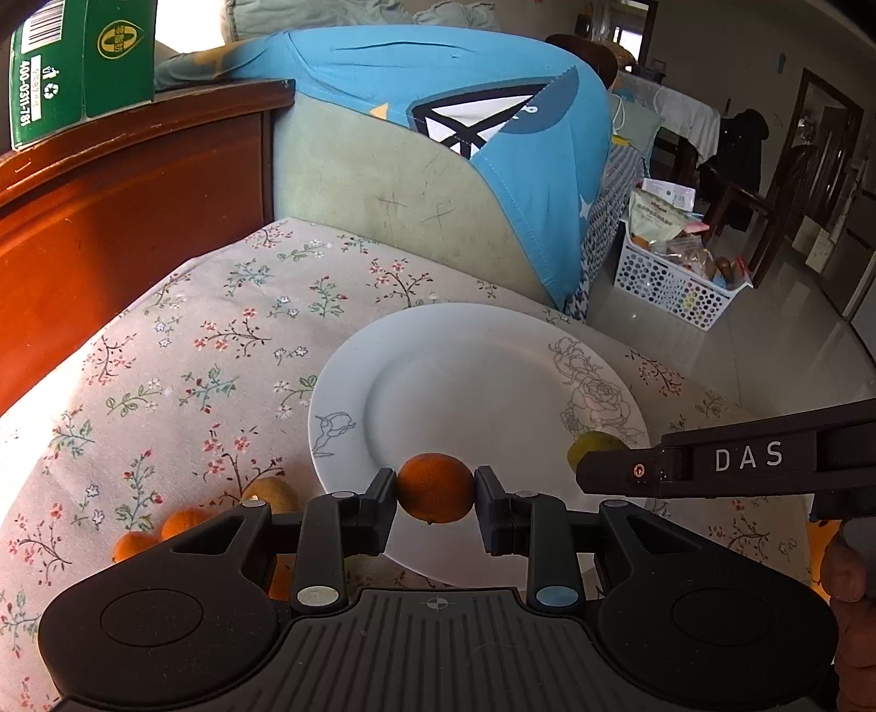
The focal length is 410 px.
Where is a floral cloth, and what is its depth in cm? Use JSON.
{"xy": [184, 404], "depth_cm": 22.4}
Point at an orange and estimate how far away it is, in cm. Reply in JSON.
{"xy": [436, 488], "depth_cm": 13.7}
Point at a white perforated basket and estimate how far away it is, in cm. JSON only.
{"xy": [646, 275], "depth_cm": 106.0}
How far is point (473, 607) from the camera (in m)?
0.058
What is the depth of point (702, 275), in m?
0.966
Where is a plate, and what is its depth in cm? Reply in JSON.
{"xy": [482, 384], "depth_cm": 26.3}
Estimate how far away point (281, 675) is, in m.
0.041
